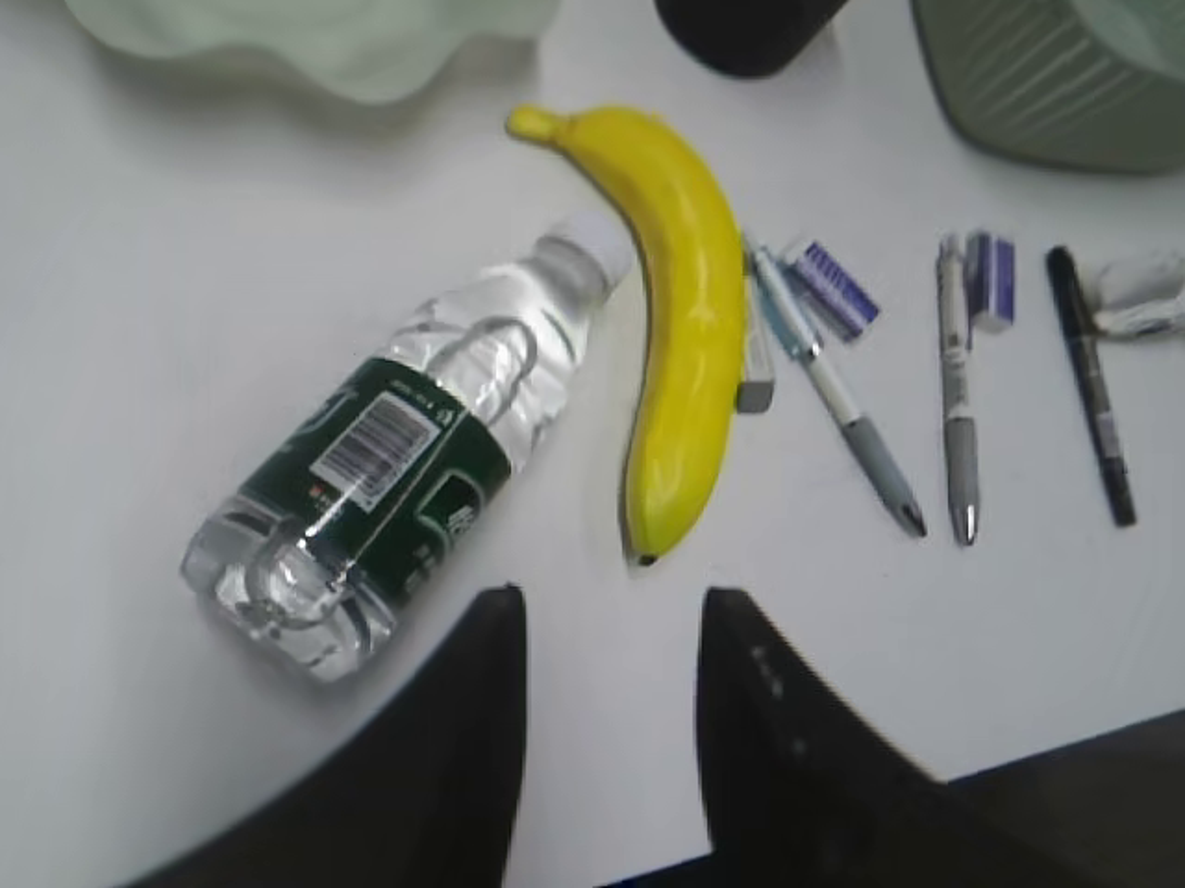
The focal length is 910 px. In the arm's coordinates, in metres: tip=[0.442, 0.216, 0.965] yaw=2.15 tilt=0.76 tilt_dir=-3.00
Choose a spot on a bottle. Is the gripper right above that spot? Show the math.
Bottle: pixel (326, 541)
Spot straight below the gripper: (374, 685)
Error right in the picture ~ -0.025 m
Error up in the picture ~ 0.035 m
Picture right, in the arm's axes = (cos(yaw), sin(yaw)) = (cos(2.15), sin(2.15)) = (-0.547, 0.837)
Picture up, in the arm's axes = (-sin(yaw), cos(yaw)) = (-0.837, -0.547)
Move = error right * picture right + error up * picture up = -0.025 * (-0.547, 0.837) + 0.035 * (-0.837, -0.547) = (-0.016, -0.040) m
New position = tip + move = (0.442, 0.216) + (-0.016, -0.040) = (0.426, 0.176) m
Distance to move = sqrt((-0.016)**2 + (-0.040)**2) = 0.043 m
Lined up (within 0.02 m)? 0.043 >= 0.02, so no
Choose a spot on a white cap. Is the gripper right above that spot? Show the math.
White cap: pixel (595, 232)
Spot straight below the gripper: (374, 685)
Error right in the picture ~ 0.071 m
Error up in the picture ~ 0.172 m
Picture right, in the arm's axes = (cos(yaw), sin(yaw)) = (cos(2.15), sin(2.15)) = (-0.547, 0.837)
Picture up, in the arm's axes = (-sin(yaw), cos(yaw)) = (-0.837, -0.547)
Move = error right * picture right + error up * picture up = 0.071 * (-0.547, 0.837) + 0.172 * (-0.837, -0.547) = (-0.183, -0.035) m
New position = tip + move = (0.442, 0.216) + (-0.183, -0.035) = (0.259, 0.181) m
Distance to move = sqrt((-0.183)**2 + (-0.035)**2) = 0.186 m
Lined up (within 0.02 m)? 0.186 >= 0.02, so no
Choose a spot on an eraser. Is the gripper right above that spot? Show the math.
Eraser: pixel (841, 304)
Spot straight below the gripper: (374, 685)
Error right in the picture ~ 0.187 m
Error up in the picture ~ 0.161 m
Picture right, in the arm's axes = (cos(yaw), sin(yaw)) = (cos(2.15), sin(2.15)) = (-0.547, 0.837)
Picture up, in the arm's axes = (-sin(yaw), cos(yaw)) = (-0.837, -0.547)
Move = error right * picture right + error up * picture up = 0.187 * (-0.547, 0.837) + 0.161 * (-0.837, -0.547) = (-0.237, 0.068) m
New position = tip + move = (0.442, 0.216) + (-0.237, 0.068) = (0.205, 0.284) m
Distance to move = sqrt((-0.237)**2 + 0.068**2) = 0.247 m
Lined up (within 0.02 m)? 0.247 >= 0.02, so no
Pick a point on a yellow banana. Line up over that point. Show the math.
Yellow banana: pixel (639, 161)
Spot straight below the gripper: (374, 685)
Error right in the picture ~ 0.085 m
Error up in the picture ~ 0.201 m
Picture right, in the arm's axes = (cos(yaw), sin(yaw)) = (cos(2.15), sin(2.15)) = (-0.547, 0.837)
Picture up, in the arm's axes = (-sin(yaw), cos(yaw)) = (-0.837, -0.547)
Move = error right * picture right + error up * picture up = 0.085 * (-0.547, 0.837) + 0.201 * (-0.837, -0.547) = (-0.215, -0.039) m
New position = tip + move = (0.442, 0.216) + (-0.215, -0.039) = (0.227, 0.177) m
Distance to move = sqrt((-0.215)**2 + (-0.039)**2) = 0.219 m
Lined up already (within 0.02 m)? 0.219 >= 0.02, so no
